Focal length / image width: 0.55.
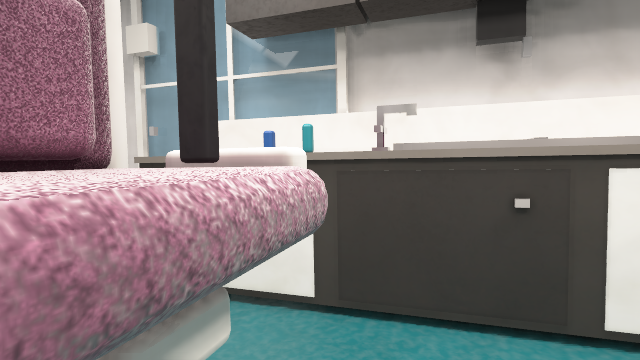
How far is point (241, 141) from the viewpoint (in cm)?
305.4

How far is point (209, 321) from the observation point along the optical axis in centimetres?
62.3

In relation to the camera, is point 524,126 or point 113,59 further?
point 524,126

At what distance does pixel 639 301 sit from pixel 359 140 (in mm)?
1788

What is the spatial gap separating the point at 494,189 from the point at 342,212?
0.742 m

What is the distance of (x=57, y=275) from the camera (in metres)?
0.213

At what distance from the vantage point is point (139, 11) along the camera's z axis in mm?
3396

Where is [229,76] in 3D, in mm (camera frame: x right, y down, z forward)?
(-776, -888, 3100)

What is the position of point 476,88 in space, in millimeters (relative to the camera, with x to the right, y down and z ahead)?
(1112, -650, 2568)

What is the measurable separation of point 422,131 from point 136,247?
2.493m

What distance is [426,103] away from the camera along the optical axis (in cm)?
268.5

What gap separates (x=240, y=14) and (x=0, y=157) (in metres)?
2.275

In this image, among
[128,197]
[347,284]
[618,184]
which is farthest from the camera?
[347,284]

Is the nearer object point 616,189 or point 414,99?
point 616,189

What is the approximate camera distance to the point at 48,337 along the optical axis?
207 mm

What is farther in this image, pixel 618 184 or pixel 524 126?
pixel 524 126

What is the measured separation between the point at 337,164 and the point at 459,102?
124.2 cm

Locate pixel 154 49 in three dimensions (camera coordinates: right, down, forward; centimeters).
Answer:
(-151.5, -119.4, 330.8)

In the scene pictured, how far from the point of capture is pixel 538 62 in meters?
2.435

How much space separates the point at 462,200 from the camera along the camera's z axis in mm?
1722

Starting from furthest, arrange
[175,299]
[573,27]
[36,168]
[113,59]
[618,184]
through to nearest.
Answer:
[573,27]
[618,184]
[113,59]
[36,168]
[175,299]

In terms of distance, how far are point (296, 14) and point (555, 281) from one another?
2.184 meters

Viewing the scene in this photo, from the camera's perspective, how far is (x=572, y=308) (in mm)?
1605
